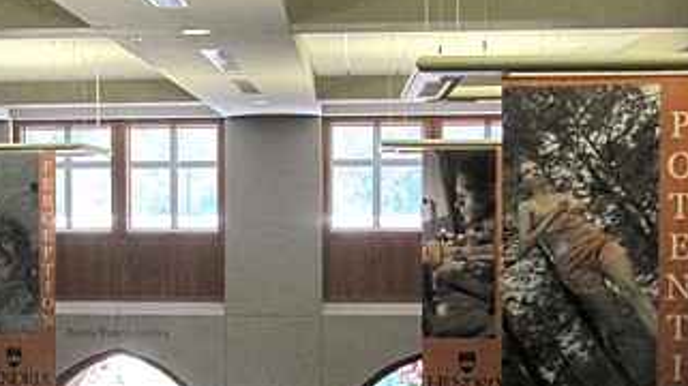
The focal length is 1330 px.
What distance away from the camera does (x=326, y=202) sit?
18.0 metres

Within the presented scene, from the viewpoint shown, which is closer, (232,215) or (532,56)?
(532,56)

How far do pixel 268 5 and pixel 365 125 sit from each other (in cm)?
942

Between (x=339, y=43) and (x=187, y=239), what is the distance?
5474 millimetres

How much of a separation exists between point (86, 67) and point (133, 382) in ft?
16.4

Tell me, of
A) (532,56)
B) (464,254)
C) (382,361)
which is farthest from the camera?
(382,361)

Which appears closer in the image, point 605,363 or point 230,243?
point 605,363

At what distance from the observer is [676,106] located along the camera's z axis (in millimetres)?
6253

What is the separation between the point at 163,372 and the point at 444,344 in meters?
6.75

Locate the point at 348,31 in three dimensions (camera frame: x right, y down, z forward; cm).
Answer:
(2, -123, 1028)

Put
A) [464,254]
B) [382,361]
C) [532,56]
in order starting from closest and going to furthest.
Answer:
[532,56], [464,254], [382,361]

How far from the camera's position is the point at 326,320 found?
17.7 meters

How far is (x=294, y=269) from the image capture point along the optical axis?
703 inches

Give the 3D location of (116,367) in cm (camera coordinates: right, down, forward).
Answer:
(-318, 245, 1832)

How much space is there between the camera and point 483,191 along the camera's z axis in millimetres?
12041

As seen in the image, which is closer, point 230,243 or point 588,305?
point 588,305

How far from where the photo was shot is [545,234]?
618cm

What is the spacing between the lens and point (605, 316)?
20.5 ft

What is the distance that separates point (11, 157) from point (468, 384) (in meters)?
4.93

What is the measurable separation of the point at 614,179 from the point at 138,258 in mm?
12449

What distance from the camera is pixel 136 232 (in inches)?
710

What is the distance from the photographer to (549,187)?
244 inches

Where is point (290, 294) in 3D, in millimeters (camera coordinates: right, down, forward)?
(-720, 1368, 17810)
